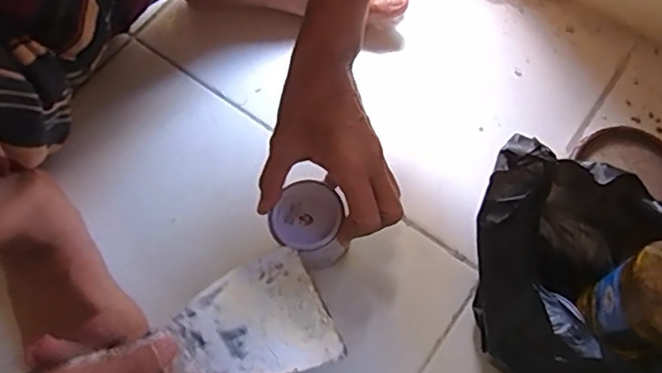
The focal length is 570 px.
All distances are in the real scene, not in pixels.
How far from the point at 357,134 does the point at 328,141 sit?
0.066ft

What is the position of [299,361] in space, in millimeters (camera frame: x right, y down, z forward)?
(-18, 108, 357)

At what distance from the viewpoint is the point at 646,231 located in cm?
36.5

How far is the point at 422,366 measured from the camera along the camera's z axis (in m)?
0.435

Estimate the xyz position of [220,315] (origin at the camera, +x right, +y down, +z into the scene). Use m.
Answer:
(-0.070, 0.084, 0.380)

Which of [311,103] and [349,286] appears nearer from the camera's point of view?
[311,103]

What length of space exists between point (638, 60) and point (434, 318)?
30.5cm

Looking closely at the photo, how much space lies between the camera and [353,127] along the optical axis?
0.392 metres

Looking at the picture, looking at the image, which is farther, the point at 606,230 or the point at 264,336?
the point at 606,230

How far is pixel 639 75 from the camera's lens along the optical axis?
49.3 centimetres

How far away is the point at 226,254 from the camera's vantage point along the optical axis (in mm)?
492

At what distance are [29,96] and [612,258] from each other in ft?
1.323

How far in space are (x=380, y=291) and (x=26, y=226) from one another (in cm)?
25.6

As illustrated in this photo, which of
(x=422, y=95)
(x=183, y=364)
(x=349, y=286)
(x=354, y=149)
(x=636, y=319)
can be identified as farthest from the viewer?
(x=422, y=95)

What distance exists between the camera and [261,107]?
1.754 ft

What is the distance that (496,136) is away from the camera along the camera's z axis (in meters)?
0.495

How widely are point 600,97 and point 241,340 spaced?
1.228 feet

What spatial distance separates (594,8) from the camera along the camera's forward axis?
1.702ft

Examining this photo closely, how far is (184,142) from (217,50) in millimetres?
102

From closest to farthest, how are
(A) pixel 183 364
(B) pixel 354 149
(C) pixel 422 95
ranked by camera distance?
(A) pixel 183 364 < (B) pixel 354 149 < (C) pixel 422 95

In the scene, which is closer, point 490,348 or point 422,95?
point 490,348

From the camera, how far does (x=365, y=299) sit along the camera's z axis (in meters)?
0.458

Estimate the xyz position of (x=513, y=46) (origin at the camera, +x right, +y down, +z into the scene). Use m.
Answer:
(0.174, -0.134, 0.525)
